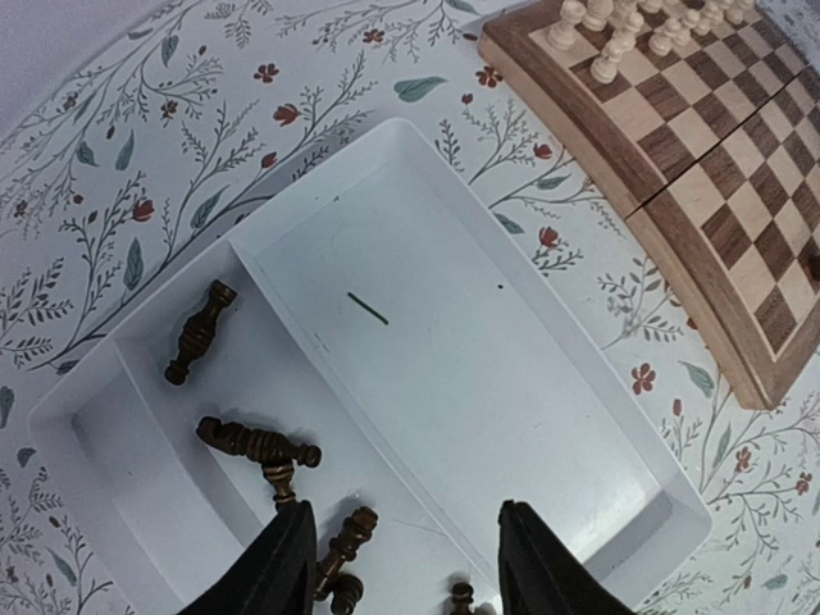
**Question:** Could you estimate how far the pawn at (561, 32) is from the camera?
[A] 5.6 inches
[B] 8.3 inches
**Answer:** [B]

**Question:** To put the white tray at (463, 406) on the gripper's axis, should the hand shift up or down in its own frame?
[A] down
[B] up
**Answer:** [A]

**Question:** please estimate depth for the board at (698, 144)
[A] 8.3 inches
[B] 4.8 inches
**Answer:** [A]

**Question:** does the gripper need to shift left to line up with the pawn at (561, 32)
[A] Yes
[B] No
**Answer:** [B]

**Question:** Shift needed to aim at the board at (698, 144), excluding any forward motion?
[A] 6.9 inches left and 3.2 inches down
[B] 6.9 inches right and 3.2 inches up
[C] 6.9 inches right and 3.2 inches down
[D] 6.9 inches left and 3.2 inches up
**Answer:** [B]

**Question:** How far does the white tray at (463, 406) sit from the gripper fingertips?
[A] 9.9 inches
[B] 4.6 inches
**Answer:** [B]

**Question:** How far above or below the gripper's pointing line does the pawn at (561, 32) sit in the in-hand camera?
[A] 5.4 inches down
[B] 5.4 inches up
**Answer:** [B]

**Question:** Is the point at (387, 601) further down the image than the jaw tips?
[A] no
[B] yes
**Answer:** [B]

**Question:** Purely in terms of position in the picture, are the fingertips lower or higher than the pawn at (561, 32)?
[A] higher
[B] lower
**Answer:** [B]

